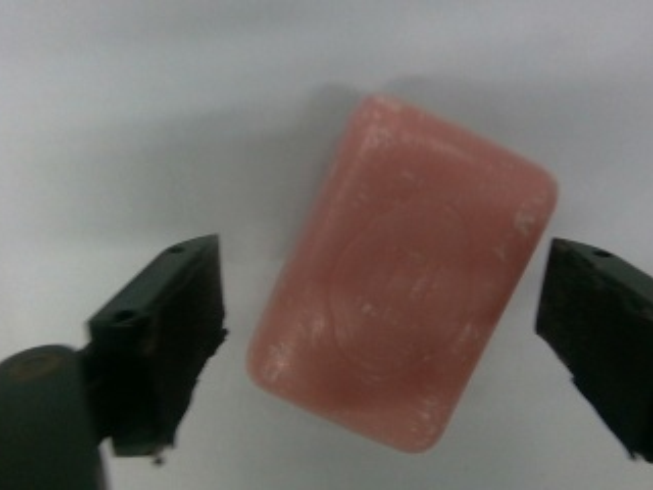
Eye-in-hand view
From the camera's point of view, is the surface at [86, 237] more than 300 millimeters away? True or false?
False.

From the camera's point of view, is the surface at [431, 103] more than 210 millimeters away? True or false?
False.

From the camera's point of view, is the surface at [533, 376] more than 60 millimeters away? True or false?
True.

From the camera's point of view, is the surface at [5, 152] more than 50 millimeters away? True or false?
True.

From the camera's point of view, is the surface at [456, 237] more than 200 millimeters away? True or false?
False.

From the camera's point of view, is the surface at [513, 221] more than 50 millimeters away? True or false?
True.

